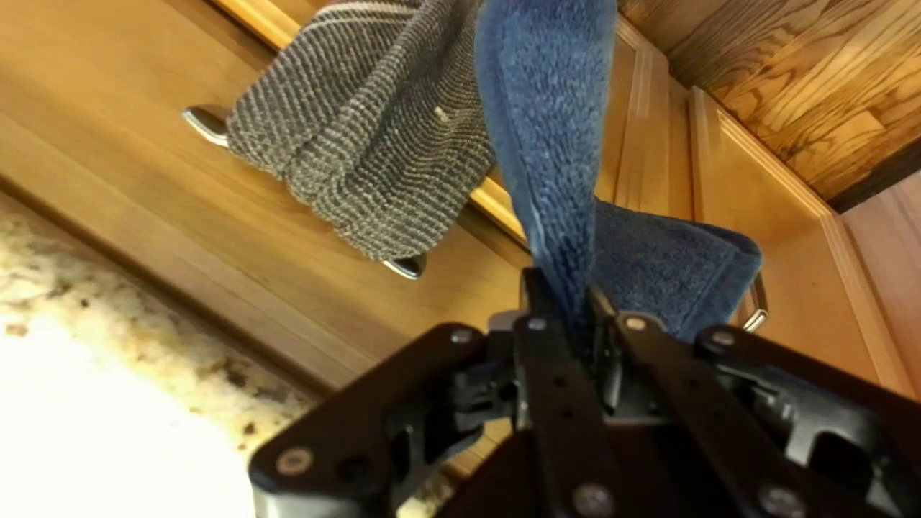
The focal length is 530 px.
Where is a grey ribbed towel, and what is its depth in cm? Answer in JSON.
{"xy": [356, 121], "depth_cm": 22.5}
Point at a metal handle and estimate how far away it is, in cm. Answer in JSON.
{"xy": [759, 297], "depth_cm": 42.7}
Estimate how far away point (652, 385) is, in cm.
10.8
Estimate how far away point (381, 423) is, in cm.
9.3
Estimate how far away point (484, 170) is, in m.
0.258
